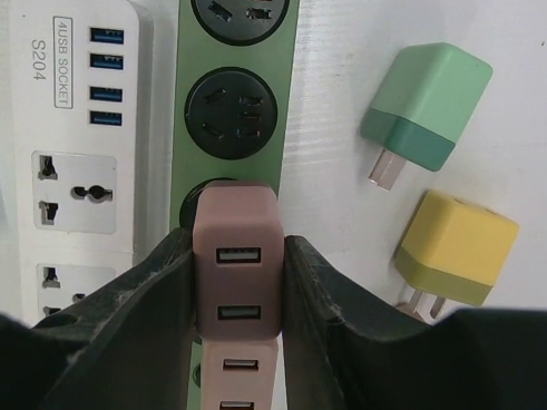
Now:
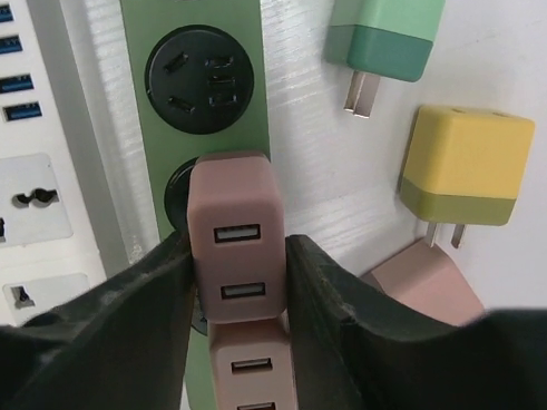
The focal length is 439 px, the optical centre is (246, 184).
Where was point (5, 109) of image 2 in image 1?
[91, 113]
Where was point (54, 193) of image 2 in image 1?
[109, 192]
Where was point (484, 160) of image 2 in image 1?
[473, 248]
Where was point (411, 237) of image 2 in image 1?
[395, 301]
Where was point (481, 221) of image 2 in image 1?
[460, 298]
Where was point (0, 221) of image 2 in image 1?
[54, 206]
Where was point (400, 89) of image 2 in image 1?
[415, 173]
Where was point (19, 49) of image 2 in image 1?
[120, 68]
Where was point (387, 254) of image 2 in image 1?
hidden
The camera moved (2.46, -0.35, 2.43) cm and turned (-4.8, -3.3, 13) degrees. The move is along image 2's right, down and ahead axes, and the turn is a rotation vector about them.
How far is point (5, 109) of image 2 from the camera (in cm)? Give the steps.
Match in image 1: (91, 113)
Lens distortion: small
Without the rotation = (91, 113) rotated by (4.8, 3.3, -13) degrees = (101, 111)
Disparity in x = 101 - 5 = 96 px
Pixels from centre = 101 - 246 = -145 px
Depth = (focal length · move right - pixels from centre · move ahead) / disparity = (439 · 2.46 - (-145) · 2.43) / 96 = (1079.94 - (-352.35)) / 96 = 1432.29 / 96 = 14.9 cm
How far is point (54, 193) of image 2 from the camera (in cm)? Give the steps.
Match in image 1: (109, 192)
Lens distortion: small
Without the rotation = (109, 192) rotated by (4.8, 3.3, -13) degrees = (137, 183)
Disparity in x = 137 - 54 = 83 px
Pixels from centre = 137 - 246 = -109 px
Depth = (focal length · move right - pixels from centre · move ahead) / disparity = (439 · 2.46 - (-109) · 2.43) / 83 = (1079.94 - (-264.87)) / 83 = 1344.81 / 83 = 16.2 cm
